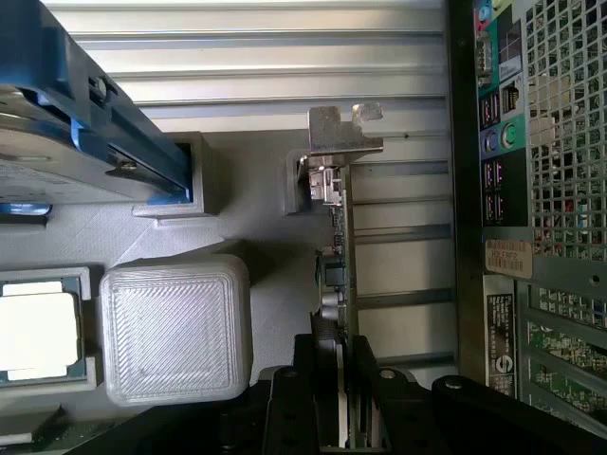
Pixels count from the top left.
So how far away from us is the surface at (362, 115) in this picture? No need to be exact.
About 4 in
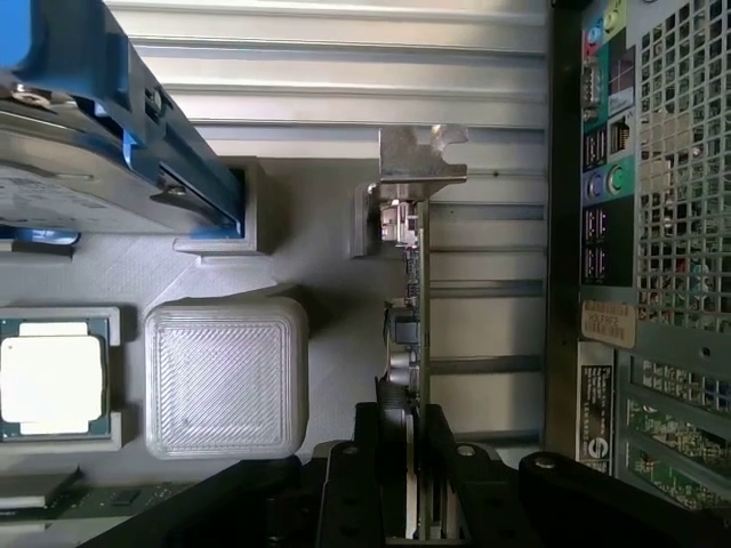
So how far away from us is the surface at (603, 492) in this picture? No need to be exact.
About 3 in
